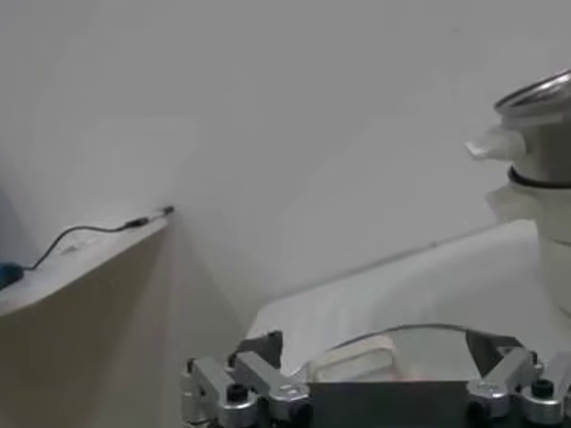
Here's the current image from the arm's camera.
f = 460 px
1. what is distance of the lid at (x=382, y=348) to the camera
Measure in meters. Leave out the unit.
0.401
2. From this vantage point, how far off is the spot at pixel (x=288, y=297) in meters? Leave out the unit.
0.812
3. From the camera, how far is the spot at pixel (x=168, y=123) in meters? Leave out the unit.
0.794
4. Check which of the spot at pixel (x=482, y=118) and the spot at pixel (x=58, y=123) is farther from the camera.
spot at pixel (x=58, y=123)
